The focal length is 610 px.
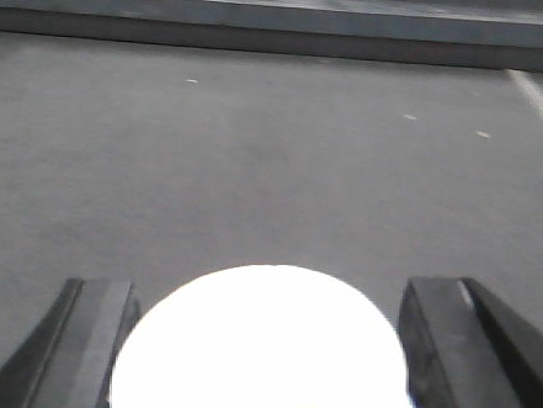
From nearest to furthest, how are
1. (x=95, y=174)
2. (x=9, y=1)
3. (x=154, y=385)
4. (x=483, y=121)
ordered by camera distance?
(x=154, y=385), (x=95, y=174), (x=483, y=121), (x=9, y=1)

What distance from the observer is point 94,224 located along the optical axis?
0.606 metres

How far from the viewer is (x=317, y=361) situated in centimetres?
15.7

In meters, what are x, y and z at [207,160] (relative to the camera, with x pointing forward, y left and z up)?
(0.710, 0.075, 0.050)

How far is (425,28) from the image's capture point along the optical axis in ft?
3.027

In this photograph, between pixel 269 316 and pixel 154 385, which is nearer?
pixel 154 385

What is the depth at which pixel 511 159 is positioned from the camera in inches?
29.79

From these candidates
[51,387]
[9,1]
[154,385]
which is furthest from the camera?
[9,1]

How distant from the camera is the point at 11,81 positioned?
826 millimetres

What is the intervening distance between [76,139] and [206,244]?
9.61 inches

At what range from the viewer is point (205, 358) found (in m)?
0.151

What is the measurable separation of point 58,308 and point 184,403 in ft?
0.126

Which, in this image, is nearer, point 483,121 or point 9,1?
point 483,121

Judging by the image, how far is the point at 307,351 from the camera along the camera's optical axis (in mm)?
159

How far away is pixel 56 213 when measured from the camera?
615 mm

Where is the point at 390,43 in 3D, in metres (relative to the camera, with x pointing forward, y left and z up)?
(0.947, -0.188, 0.252)

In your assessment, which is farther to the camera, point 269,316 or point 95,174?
point 95,174

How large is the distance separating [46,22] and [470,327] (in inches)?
38.32

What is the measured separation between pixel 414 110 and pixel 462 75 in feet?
0.515

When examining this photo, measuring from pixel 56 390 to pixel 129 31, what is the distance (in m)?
0.929

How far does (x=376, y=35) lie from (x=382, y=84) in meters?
0.088

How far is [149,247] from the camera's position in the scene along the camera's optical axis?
1.919ft

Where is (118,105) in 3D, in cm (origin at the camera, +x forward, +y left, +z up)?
(79.7, 20.1, 13.0)
